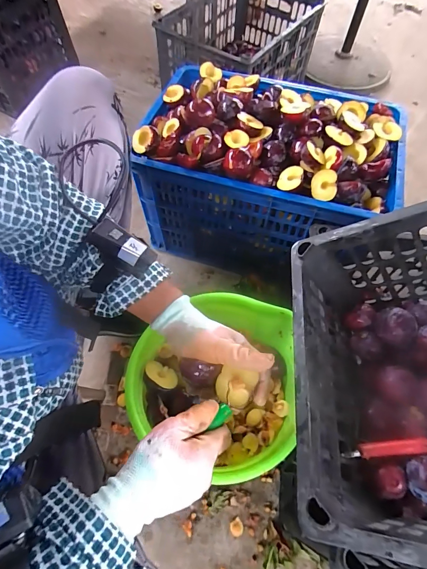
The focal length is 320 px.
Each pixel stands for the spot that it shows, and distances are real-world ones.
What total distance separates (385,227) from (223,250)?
1.533ft

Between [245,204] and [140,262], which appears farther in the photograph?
[245,204]

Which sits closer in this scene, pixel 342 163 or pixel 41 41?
pixel 342 163

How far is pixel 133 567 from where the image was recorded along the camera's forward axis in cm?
27.5

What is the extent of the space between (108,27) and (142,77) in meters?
0.428

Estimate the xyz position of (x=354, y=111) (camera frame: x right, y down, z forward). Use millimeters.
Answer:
(286, -351, 643)

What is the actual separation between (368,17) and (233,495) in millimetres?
2047

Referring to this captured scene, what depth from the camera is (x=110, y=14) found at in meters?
1.435

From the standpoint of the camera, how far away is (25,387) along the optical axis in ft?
0.959

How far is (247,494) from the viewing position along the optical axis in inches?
23.82

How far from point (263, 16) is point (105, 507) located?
58.18 inches

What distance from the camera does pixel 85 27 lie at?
135.2 centimetres

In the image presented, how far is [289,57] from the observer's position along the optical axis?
1081 mm

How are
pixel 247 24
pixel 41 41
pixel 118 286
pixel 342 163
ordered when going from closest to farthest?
pixel 118 286, pixel 342 163, pixel 41 41, pixel 247 24

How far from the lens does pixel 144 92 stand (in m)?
1.220

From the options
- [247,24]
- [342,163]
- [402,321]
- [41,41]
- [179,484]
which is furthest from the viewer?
[247,24]

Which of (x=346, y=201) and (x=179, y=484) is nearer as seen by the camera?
(x=179, y=484)

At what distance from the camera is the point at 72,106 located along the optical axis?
446mm

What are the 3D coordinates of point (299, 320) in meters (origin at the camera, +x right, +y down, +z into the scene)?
(0.106, 0.044, 0.390)

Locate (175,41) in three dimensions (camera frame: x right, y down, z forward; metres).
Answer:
(-0.107, -0.688, 0.898)

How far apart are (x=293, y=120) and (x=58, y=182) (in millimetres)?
470

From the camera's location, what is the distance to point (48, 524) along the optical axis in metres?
0.267

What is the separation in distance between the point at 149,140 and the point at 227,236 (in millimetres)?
267
